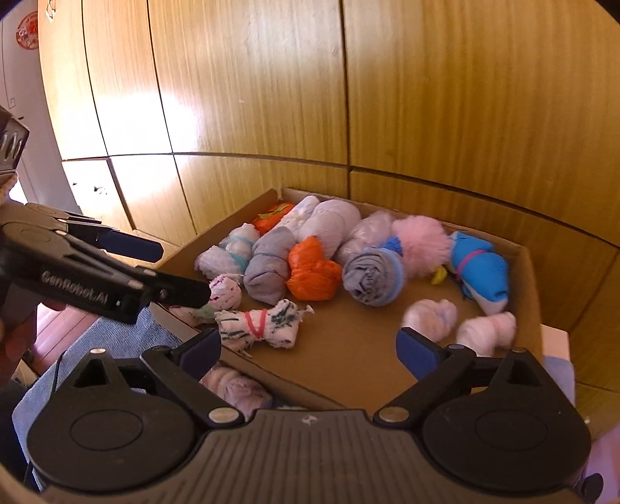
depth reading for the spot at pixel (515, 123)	17.7 cm
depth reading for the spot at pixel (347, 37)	21.1 cm
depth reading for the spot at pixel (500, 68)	15.7 cm
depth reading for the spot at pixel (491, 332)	17.4 cm
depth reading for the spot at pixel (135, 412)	5.0 cm
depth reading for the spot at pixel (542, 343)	13.5 cm
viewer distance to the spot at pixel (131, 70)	37.5 cm
